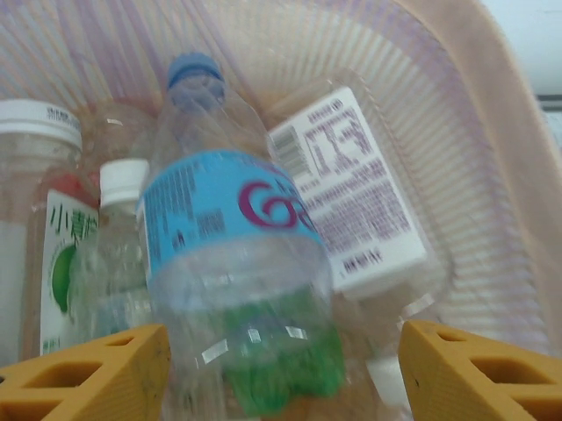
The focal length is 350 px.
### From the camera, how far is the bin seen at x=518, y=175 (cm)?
12.7 centimetres

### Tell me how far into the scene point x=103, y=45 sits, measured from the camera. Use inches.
7.0 inches

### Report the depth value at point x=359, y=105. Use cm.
17.8 centimetres

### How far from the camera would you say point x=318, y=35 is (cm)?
18.3 centimetres

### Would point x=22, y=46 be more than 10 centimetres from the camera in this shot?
yes

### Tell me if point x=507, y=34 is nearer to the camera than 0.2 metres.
no

